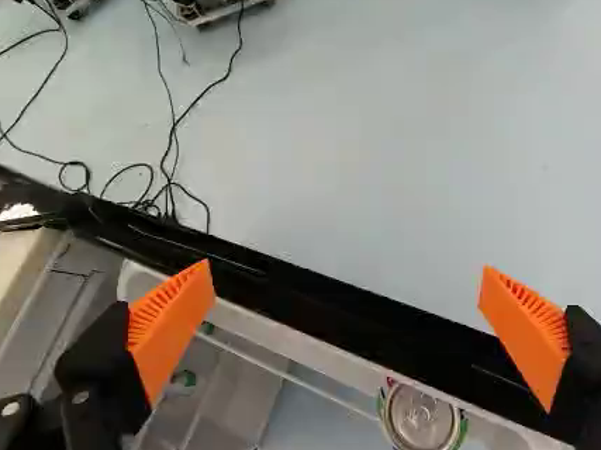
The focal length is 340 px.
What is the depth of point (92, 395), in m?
0.101
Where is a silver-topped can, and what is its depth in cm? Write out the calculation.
Location: (421, 422)
Edges: (379, 410), (460, 445)
Size in the image = sqrt((460 - 379)^2 + (445 - 410)^2) = 88 px
Actual size: about 5.8 cm
Depth = focal length * actual size / size in the image = 340 * 5.8 / 88 = 22.4 cm
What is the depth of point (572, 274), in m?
0.892
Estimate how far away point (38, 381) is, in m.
0.399
